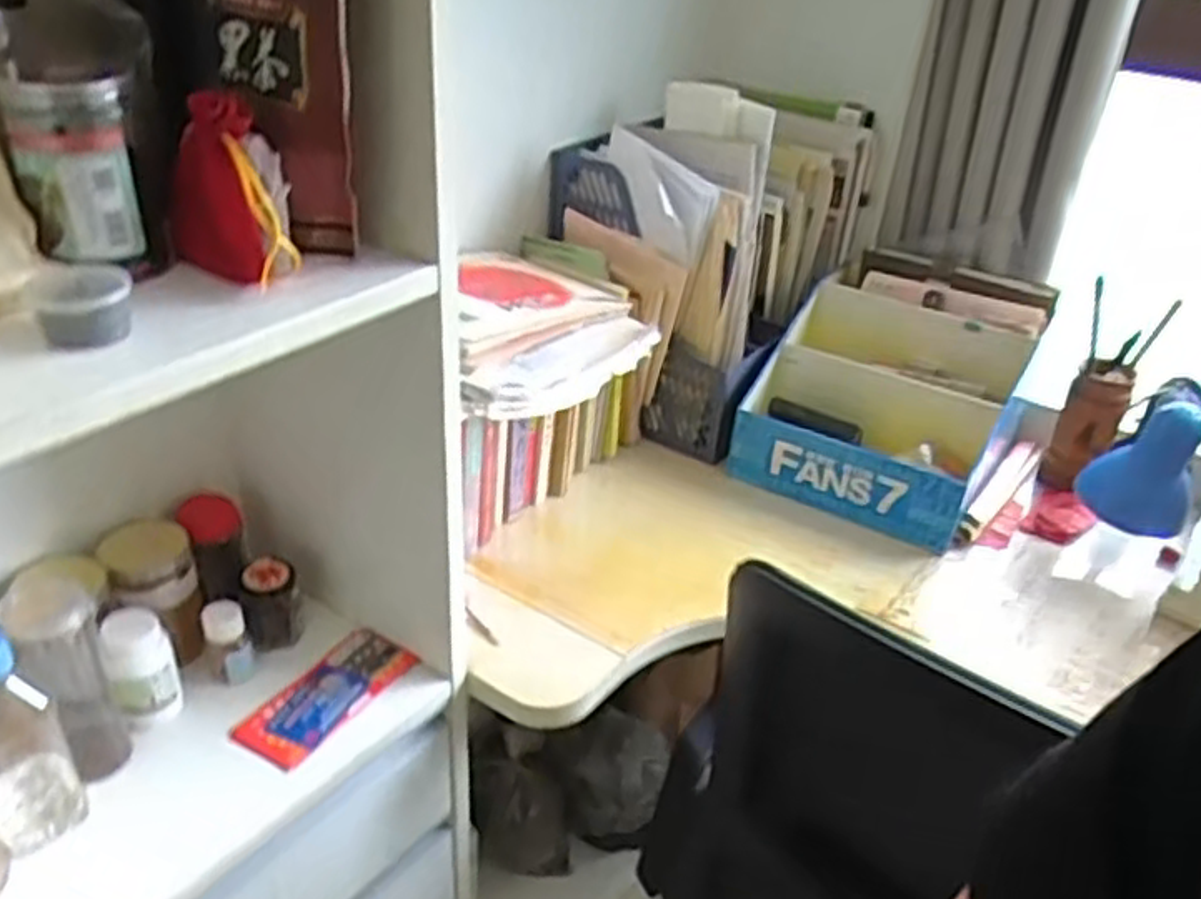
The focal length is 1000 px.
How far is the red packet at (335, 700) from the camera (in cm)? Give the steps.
Endpoints: (254, 754), (395, 643)
True span ≈ 15.5 cm
Apparent span = √((395 − 254)² + (754 − 643)²) = 179 px
Distance = focal length × true span / apparent span = 1000 × 15.5 / 179 = 86.6 cm
